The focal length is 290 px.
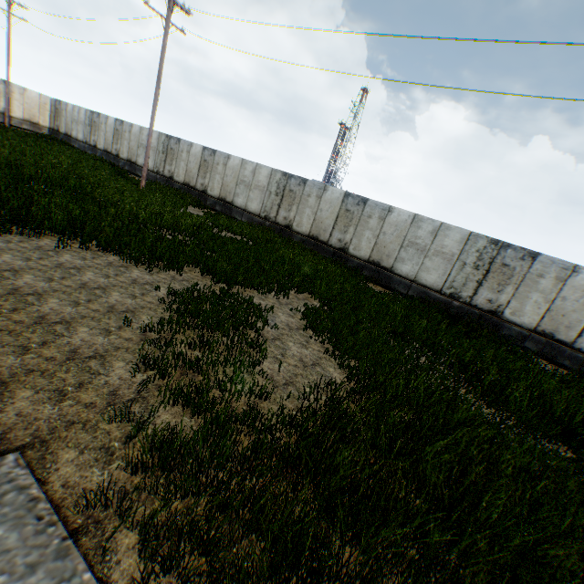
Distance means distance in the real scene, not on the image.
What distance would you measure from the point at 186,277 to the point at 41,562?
6220 millimetres

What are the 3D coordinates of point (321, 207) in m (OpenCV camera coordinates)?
(1.61, -4.58, 15.84)

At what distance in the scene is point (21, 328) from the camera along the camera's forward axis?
4051mm

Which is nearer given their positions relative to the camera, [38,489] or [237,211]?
[38,489]

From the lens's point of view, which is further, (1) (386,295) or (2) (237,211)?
(2) (237,211)

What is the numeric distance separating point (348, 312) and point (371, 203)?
8.17 m

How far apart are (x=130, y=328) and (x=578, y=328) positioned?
1485 centimetres

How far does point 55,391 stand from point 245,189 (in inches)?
661

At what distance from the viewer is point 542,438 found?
5.87m

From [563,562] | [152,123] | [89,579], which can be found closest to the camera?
[89,579]

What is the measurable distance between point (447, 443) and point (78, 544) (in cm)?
428

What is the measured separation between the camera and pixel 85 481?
2588 mm

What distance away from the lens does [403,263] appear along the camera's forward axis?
14.0m

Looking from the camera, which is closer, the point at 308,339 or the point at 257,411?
the point at 257,411

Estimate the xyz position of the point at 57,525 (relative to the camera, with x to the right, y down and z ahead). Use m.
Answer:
(-1.69, 1.69, 2.11)

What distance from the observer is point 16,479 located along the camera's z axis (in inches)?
89.4

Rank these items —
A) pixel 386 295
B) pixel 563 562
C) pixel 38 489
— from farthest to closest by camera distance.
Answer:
pixel 386 295
pixel 563 562
pixel 38 489

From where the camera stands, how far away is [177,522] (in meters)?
2.46

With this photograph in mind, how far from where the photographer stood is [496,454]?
172 inches

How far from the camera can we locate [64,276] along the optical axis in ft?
18.6

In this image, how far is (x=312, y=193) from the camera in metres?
16.0

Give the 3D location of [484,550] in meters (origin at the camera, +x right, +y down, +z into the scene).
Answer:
(1.88, 2.53, 2.86)

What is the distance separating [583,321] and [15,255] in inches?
682
